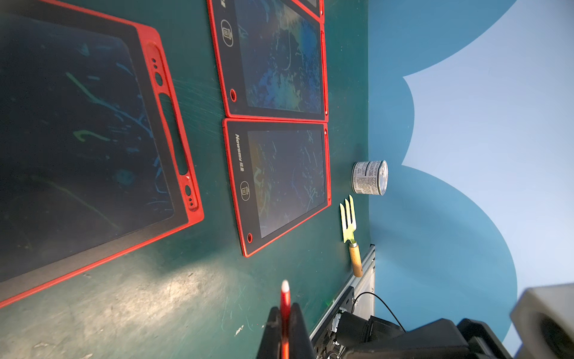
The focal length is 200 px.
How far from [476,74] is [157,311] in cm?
66.5

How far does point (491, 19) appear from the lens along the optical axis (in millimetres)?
402

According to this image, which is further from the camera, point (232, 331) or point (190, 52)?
point (232, 331)

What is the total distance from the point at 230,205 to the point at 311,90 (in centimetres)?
21.5

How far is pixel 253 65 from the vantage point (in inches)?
8.65

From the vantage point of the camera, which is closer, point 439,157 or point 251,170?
point 251,170

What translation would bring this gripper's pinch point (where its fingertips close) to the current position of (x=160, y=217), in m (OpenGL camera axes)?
(-0.098, 0.031, -0.064)

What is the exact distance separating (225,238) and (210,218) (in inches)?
1.10

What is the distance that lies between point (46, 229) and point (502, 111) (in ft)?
2.28

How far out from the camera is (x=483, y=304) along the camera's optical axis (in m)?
0.52

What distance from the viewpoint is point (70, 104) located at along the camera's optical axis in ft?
0.39

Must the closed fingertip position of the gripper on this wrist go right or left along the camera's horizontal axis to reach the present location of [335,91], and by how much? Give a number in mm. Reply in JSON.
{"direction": "right", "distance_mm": 99}

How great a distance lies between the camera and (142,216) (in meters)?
0.15

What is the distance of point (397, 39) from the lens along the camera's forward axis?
47.6 centimetres

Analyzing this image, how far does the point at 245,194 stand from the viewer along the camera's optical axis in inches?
8.86

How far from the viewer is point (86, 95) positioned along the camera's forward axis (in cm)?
12.3

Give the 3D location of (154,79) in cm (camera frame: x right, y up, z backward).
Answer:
(-9.7, 7.9, -15.0)

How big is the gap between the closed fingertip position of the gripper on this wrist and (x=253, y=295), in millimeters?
171

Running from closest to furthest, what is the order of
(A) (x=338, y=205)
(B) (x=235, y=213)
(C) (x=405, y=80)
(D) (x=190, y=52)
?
(D) (x=190, y=52)
(B) (x=235, y=213)
(A) (x=338, y=205)
(C) (x=405, y=80)

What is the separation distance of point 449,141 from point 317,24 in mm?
399

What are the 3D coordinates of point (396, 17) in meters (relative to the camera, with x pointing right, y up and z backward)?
(0.262, 0.381, -0.468)

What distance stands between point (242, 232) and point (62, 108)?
0.16 meters

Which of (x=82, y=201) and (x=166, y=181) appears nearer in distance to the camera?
(x=82, y=201)

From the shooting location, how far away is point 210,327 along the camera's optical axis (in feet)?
0.67

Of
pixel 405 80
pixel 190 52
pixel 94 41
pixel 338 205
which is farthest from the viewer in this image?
pixel 405 80

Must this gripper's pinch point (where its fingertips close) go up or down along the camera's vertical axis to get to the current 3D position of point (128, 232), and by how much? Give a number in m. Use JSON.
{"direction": "up", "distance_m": 0.024}

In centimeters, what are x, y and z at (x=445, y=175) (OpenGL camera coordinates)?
(39.6, 3.8, -49.0)
